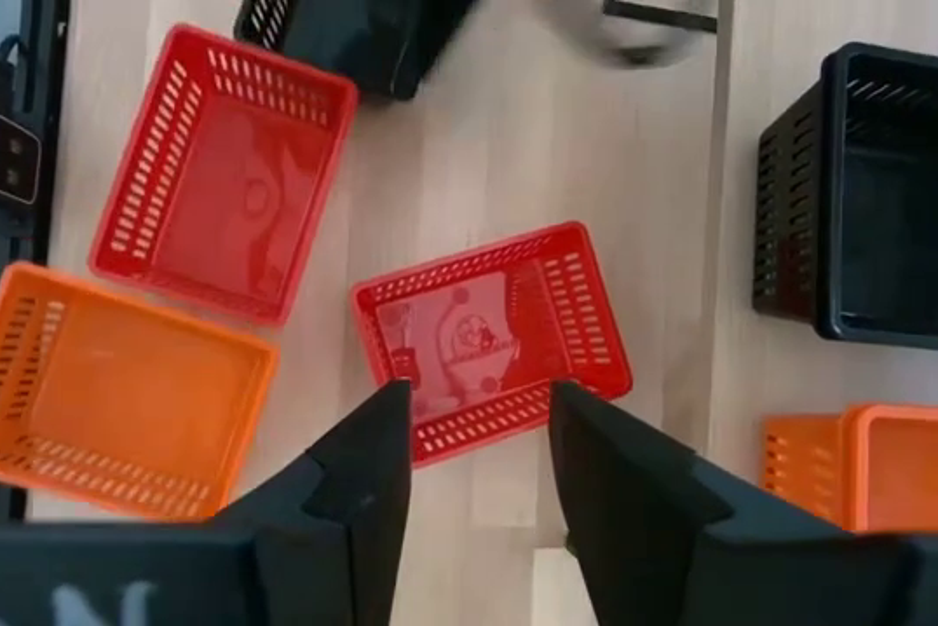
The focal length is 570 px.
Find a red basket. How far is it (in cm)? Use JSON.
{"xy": [208, 227], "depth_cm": 36.8}
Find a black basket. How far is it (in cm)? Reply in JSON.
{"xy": [867, 251], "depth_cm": 26.6}
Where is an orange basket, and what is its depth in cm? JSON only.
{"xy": [107, 401], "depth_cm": 35.6}
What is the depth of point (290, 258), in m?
0.370
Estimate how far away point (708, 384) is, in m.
0.263
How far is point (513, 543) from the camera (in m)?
0.395
